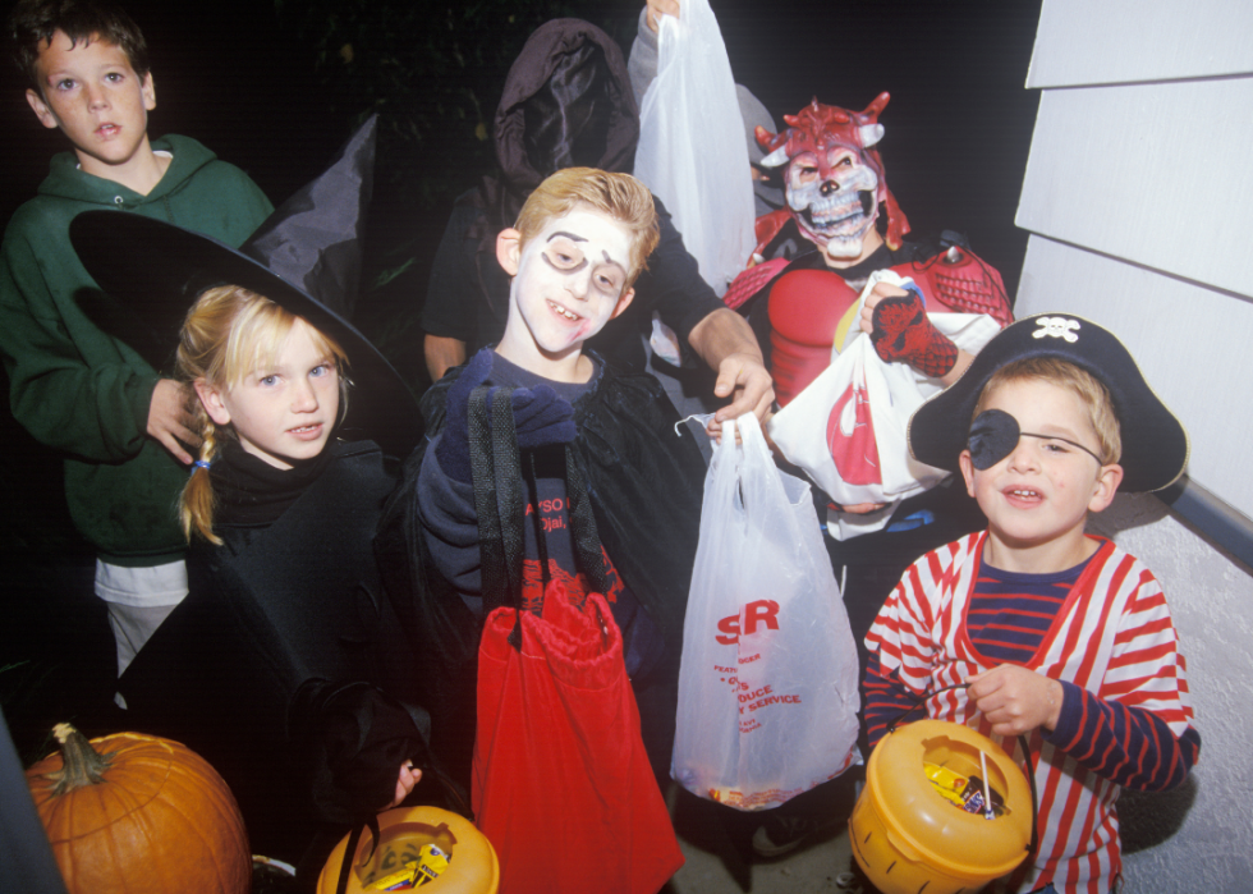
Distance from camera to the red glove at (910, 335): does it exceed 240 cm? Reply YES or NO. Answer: NO
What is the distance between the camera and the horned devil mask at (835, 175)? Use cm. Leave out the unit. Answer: 114.7
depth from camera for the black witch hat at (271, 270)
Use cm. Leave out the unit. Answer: 93.0
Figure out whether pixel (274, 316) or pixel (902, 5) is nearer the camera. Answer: pixel (274, 316)
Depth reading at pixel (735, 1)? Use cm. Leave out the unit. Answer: 136.2
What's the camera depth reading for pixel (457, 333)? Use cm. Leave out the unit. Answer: 122.4
